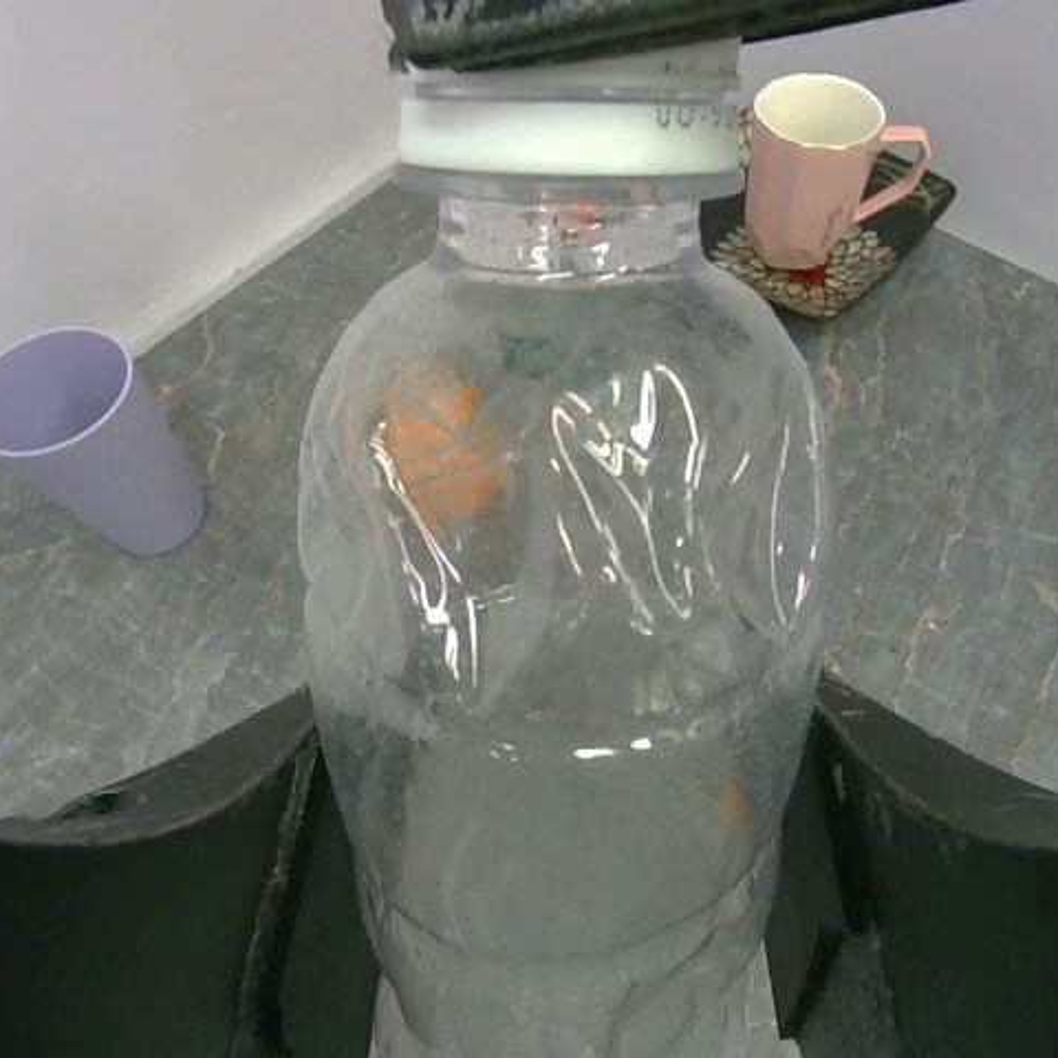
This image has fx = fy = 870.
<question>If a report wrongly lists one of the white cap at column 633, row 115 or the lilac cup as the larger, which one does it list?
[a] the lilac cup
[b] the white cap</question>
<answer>b</answer>
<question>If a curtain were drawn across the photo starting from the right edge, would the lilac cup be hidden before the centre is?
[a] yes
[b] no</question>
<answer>b</answer>
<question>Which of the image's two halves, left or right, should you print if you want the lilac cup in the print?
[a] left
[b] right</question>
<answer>a</answer>
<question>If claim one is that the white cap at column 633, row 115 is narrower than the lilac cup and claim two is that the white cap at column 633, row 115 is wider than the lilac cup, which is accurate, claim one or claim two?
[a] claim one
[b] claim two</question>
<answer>a</answer>
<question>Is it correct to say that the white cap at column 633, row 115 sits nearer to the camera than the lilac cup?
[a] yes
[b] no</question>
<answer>a</answer>
